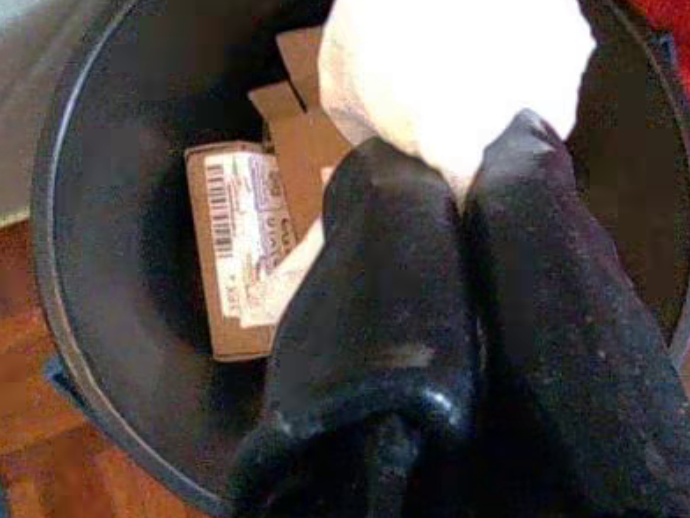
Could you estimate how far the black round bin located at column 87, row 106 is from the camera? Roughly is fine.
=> 34 cm.
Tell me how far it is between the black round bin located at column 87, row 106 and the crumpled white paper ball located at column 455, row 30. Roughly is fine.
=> 30 cm.
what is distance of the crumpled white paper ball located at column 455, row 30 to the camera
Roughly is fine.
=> 8 cm.
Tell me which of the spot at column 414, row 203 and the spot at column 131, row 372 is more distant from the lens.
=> The spot at column 131, row 372.
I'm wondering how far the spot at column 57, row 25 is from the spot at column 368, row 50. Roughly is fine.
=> 33 cm.
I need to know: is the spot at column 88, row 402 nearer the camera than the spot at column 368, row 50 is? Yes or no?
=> No.
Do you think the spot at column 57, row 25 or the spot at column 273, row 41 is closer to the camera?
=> The spot at column 57, row 25.
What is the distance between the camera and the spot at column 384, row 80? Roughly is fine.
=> 8 cm.
